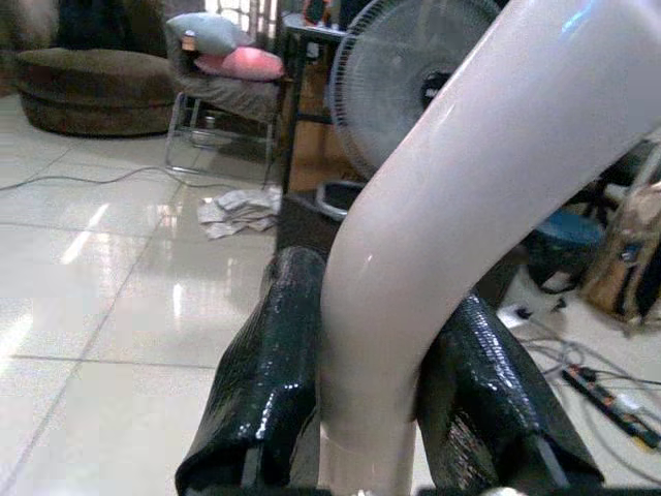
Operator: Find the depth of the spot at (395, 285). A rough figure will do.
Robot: 61 millimeters
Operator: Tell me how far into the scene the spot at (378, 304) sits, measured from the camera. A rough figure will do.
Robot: 63 millimeters
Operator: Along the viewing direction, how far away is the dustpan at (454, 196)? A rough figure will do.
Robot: 57 millimeters
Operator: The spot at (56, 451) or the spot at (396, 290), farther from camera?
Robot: the spot at (56, 451)
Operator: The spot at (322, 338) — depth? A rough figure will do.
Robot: 71 millimeters
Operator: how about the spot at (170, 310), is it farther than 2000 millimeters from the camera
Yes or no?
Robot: no
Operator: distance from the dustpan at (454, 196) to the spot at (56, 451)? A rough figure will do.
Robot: 895 millimeters
